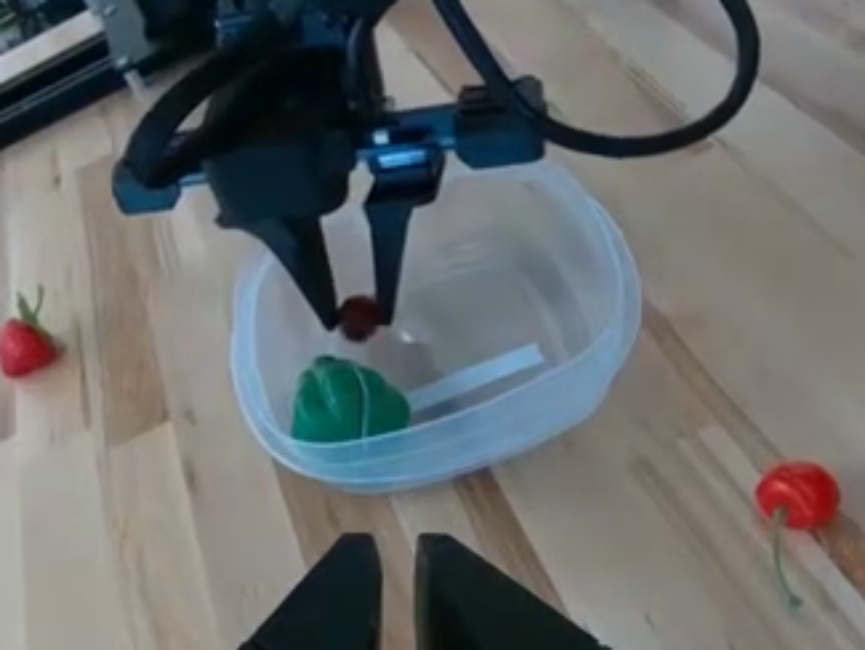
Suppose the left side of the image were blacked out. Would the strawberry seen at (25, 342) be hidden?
Yes
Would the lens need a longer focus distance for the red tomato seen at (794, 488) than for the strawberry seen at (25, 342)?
No
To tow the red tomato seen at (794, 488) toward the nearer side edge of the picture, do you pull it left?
No
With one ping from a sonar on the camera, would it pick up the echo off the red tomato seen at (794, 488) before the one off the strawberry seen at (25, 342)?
Yes
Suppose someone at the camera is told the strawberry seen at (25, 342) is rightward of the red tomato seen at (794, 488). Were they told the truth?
No
